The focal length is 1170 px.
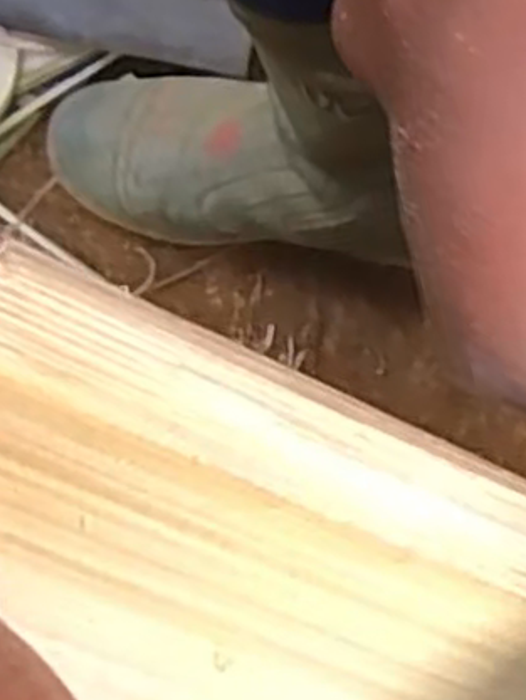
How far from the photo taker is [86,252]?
74.0 cm

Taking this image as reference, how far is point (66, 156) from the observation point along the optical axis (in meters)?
0.693

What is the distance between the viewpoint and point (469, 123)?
0.399 ft

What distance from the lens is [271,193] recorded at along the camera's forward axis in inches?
25.55

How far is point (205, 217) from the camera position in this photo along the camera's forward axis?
0.686 m

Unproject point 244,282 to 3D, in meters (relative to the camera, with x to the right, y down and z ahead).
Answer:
(-0.011, -0.042, 0.722)

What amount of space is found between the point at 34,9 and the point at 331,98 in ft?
1.115

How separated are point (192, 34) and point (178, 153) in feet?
0.310

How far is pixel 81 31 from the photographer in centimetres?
74.5

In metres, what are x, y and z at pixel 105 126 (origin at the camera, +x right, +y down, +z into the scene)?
(-0.095, -0.135, 0.698)

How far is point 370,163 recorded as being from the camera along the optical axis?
55.4 centimetres

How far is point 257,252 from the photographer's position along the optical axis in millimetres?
720

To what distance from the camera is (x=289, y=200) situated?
0.640m

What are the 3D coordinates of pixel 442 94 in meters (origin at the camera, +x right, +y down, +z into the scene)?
(0.019, -0.027, 0.123)
